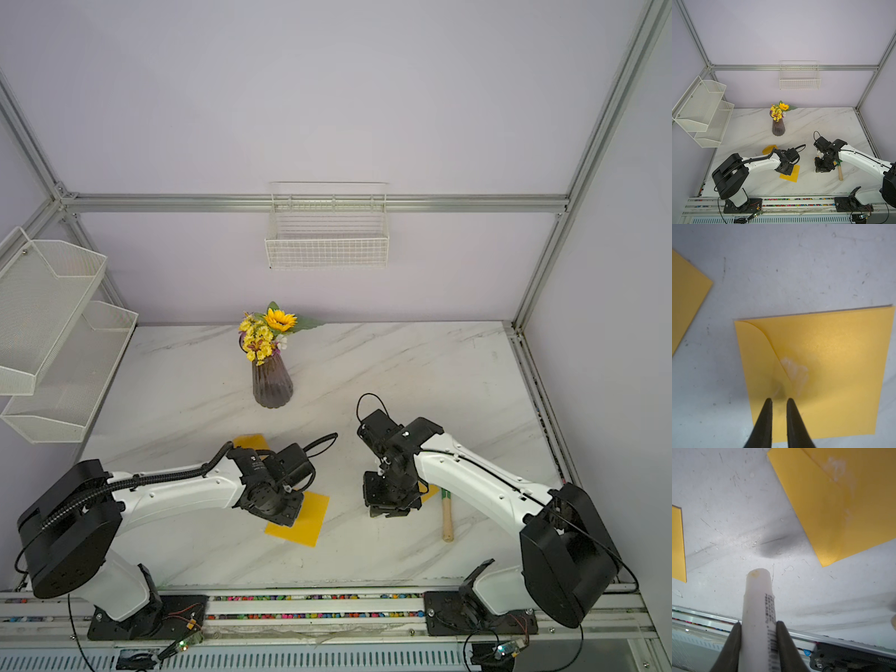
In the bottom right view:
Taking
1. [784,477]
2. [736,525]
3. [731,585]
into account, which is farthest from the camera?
[731,585]

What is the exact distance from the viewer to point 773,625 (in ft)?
0.257

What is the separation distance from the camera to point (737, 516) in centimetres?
12.0

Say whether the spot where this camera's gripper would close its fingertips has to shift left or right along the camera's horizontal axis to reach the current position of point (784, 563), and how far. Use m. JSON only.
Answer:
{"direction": "right", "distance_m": 0.019}

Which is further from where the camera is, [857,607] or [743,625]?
[857,607]

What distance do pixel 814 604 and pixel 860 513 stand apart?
0.109 metres

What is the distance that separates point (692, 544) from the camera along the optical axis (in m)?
0.137

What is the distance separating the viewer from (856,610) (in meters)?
0.178

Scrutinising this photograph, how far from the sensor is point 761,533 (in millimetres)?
129

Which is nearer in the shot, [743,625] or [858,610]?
[743,625]

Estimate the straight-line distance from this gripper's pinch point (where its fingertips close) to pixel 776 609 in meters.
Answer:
0.096

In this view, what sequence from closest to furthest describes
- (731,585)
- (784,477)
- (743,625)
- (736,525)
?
(743,625), (784,477), (736,525), (731,585)

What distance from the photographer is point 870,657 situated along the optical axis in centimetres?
22.3

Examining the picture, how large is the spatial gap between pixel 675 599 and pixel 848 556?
0.271m

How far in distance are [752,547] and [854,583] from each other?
0.387 ft

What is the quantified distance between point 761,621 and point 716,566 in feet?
0.361

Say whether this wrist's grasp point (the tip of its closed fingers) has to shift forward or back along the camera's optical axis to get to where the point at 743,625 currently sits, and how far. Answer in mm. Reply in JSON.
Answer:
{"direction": "back", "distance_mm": 18}

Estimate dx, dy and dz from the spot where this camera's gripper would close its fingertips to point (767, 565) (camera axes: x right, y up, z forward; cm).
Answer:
(-0.1, 4.3, 5.5)

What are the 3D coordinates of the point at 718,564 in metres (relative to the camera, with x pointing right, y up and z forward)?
(-0.087, -0.005, 0.151)

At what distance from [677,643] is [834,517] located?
439 mm

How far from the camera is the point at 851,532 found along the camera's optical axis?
0.414 feet

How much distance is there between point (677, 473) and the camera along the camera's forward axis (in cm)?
9.9

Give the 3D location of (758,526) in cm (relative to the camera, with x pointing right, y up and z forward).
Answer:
(-2.6, 3.2, 12.5)

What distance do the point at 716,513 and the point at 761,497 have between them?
5.1cm

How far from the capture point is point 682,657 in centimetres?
32.7

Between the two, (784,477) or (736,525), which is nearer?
(784,477)

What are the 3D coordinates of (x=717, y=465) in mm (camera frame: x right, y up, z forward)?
(-58, 77, 98)
